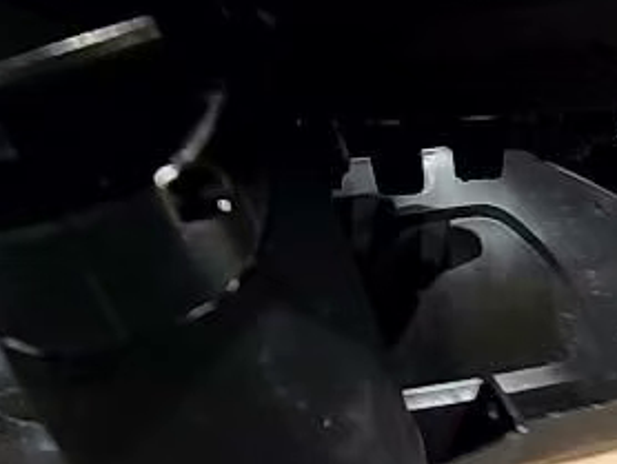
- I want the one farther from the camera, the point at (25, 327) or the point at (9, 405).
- the point at (9, 405)
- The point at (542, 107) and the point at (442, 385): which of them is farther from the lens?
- The point at (442, 385) is further.
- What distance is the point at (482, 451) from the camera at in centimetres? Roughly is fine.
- Roughly 12 centimeters.
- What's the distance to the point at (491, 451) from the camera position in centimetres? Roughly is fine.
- I'd say 12 centimeters.
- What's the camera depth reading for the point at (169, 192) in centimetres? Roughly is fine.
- I'd estimate 6 centimeters.
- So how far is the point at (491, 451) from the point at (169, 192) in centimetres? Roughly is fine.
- Estimated: 9 centimeters.
